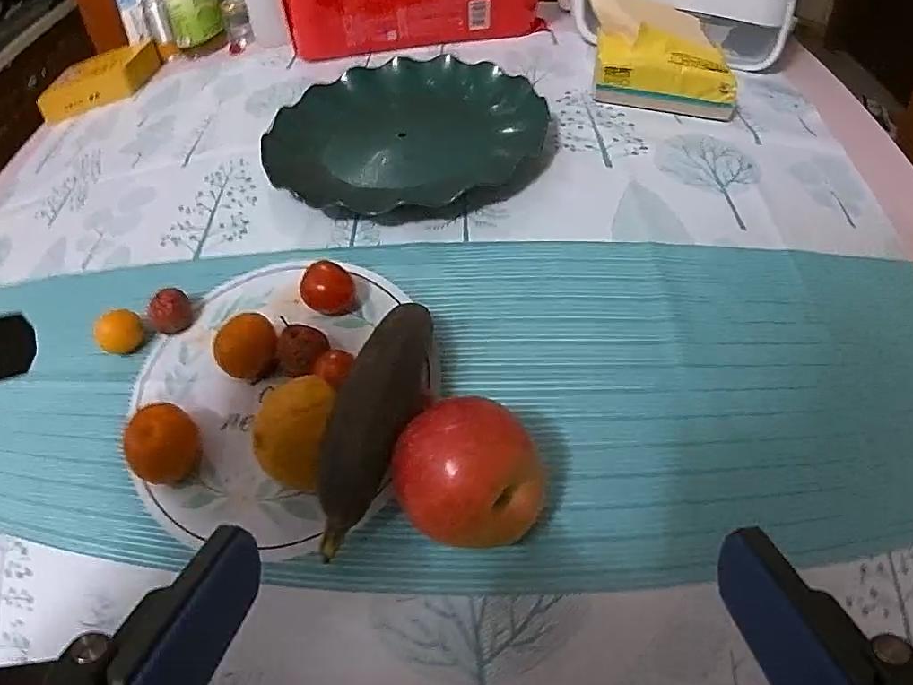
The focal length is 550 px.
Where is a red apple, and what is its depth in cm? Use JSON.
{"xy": [469, 480], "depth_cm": 21.6}
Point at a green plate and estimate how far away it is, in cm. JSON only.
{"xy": [404, 132], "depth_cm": 44.1}
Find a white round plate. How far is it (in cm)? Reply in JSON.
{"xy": [230, 488], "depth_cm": 27.6}
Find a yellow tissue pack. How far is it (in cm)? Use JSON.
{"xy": [658, 58], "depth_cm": 42.9}
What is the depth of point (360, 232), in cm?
38.0
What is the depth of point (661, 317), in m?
0.333
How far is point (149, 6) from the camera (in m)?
0.543
